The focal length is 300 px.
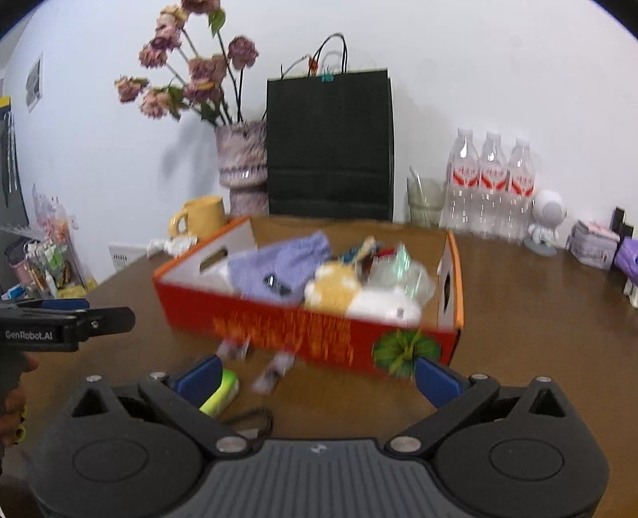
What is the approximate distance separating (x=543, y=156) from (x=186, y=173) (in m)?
0.964

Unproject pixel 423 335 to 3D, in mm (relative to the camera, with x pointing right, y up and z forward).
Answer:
(81, -38, 219)

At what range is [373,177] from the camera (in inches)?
20.59

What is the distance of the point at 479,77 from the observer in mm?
432

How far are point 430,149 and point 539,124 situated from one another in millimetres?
267

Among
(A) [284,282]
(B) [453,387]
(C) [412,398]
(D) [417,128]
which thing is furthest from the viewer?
(D) [417,128]

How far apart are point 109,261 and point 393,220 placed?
1.343 meters

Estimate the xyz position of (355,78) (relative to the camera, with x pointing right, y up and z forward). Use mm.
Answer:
(65, 381, 443)

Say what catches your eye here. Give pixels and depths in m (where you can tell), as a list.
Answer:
- clear wrapper [403,271]
- green pack [221,393]
- black paper bag [331,148]: 0.525 m
- purple cloth [279,263]: 0.390 m
- glass [425,199]

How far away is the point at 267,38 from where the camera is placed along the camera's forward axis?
0.523m

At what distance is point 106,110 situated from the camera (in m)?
0.782

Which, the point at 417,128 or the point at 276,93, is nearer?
the point at 276,93

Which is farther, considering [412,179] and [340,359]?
[412,179]

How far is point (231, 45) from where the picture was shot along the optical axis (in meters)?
0.404

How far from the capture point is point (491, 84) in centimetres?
42.9

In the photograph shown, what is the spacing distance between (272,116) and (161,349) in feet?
1.578

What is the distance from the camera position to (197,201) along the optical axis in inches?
25.31

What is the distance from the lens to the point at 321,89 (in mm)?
476
